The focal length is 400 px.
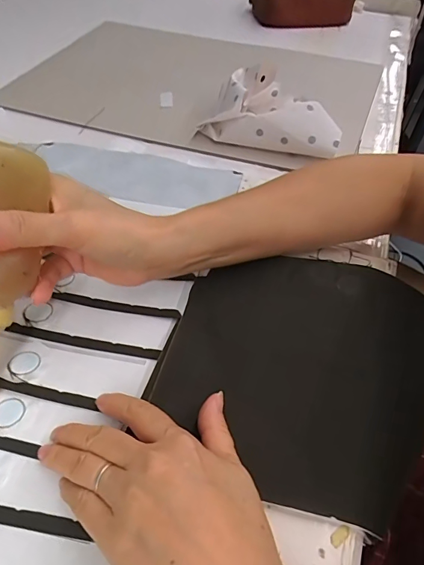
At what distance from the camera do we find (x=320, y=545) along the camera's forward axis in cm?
22.1

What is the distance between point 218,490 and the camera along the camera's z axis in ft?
0.654

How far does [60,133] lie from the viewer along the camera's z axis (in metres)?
0.582

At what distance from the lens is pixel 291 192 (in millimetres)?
326

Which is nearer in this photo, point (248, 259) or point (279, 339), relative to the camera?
point (279, 339)

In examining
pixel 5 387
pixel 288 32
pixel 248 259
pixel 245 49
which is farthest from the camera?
pixel 288 32

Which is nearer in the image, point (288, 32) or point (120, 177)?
point (120, 177)

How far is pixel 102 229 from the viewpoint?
26.5cm

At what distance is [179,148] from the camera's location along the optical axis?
21.72 inches

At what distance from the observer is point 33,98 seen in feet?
2.042

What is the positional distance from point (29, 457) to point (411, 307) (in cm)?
31.6

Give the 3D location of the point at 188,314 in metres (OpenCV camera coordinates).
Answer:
(-0.019, 0.027, 0.324)

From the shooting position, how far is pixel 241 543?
179 millimetres

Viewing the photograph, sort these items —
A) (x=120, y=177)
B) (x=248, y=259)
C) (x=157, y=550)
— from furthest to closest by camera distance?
1. (x=120, y=177)
2. (x=248, y=259)
3. (x=157, y=550)

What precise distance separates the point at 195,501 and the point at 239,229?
0.620 ft

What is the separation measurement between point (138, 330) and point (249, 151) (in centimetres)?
31.3

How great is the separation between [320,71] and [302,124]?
352mm

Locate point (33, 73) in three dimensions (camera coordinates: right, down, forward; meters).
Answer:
(-0.267, -0.312, 0.633)

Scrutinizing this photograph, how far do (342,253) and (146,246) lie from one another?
0.634 feet

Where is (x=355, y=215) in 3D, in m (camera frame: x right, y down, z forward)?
(0.120, -0.056, 0.336)

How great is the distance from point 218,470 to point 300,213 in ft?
0.658

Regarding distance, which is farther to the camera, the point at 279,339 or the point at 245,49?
the point at 245,49

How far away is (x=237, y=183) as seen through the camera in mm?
466
